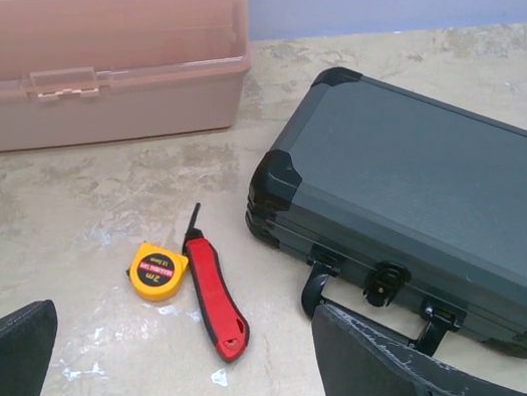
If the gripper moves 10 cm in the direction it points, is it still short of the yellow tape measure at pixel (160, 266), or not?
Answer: yes
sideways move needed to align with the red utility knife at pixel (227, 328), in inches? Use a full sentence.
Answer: The lateral move that lines the hand up with the red utility knife at pixel (227, 328) is 1.1 in right.
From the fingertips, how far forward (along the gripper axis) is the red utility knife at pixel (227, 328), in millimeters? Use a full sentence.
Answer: The gripper's remaining advance to be level with the red utility knife at pixel (227, 328) is 142 mm.
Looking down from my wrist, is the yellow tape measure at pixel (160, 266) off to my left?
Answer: yes
